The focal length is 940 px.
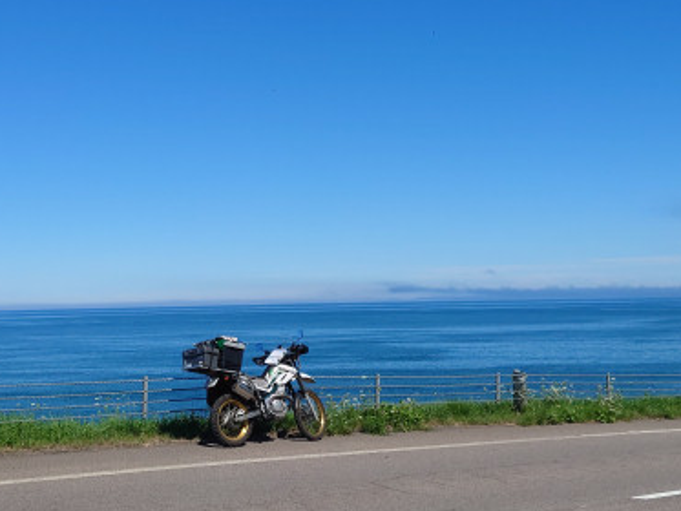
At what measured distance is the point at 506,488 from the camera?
11.1 metres

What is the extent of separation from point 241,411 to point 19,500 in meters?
4.87

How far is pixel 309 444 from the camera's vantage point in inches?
578

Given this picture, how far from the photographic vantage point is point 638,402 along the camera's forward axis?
22.1 meters

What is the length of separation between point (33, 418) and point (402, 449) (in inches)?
236

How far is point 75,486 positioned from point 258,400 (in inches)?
166

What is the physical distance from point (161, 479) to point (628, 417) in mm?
12578

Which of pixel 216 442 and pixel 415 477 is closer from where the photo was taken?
pixel 415 477

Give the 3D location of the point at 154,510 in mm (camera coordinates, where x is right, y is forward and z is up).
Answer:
(-1829, 9353, -2486)

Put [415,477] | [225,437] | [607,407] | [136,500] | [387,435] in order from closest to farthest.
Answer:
[136,500], [415,477], [225,437], [387,435], [607,407]

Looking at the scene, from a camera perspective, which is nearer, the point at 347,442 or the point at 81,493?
the point at 81,493

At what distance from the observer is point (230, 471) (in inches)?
468

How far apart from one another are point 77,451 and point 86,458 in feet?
2.81

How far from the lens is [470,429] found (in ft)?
58.2

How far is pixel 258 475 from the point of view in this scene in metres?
11.6

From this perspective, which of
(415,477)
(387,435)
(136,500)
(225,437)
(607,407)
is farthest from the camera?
(607,407)

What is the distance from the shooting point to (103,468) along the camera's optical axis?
39.1 ft

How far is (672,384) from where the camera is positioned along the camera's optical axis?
67.1m

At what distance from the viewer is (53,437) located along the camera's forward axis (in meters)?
14.0

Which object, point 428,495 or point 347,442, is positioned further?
point 347,442

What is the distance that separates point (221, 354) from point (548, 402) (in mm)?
9308

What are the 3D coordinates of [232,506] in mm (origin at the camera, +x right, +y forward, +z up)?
(-1090, 9632, -2516)

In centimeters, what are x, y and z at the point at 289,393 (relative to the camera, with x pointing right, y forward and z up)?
(-81, 1495, -216)
